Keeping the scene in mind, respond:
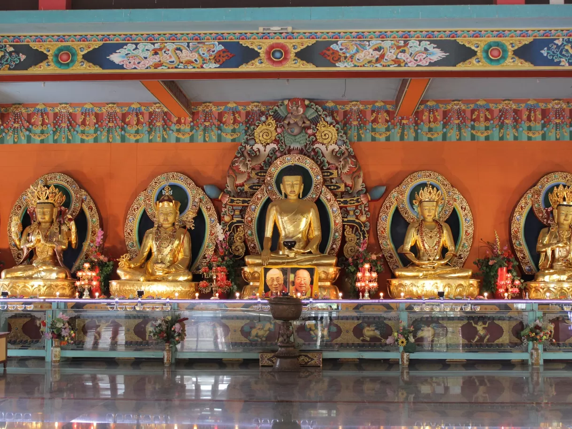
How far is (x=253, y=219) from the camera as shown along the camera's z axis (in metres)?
10.5

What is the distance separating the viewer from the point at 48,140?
11.1 metres

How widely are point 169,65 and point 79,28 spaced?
46.1 inches

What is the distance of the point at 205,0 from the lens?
854cm

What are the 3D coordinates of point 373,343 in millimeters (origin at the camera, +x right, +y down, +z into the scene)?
(1173, 1721, 8760)

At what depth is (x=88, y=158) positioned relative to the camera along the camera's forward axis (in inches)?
432

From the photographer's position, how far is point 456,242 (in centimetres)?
1036

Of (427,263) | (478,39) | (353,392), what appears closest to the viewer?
(353,392)

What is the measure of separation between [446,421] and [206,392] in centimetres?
245

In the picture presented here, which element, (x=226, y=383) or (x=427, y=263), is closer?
(x=226, y=383)

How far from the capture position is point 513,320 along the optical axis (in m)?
8.74

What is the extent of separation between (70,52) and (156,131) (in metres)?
2.96

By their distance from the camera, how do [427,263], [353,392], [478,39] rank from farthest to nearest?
[427,263] > [478,39] > [353,392]

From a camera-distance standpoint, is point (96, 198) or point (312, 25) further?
point (96, 198)

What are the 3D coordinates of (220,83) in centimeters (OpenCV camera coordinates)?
(-99, -196, 983)

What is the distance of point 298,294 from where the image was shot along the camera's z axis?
30.5 ft

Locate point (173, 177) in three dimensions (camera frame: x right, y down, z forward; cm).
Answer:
(-181, -60, 1060)

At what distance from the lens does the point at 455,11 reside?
7.77 m

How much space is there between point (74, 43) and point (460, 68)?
4668 mm

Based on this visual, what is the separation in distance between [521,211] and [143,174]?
20.1 ft

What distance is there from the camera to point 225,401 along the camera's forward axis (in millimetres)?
6149

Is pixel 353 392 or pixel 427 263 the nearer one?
pixel 353 392

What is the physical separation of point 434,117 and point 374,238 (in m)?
2.18
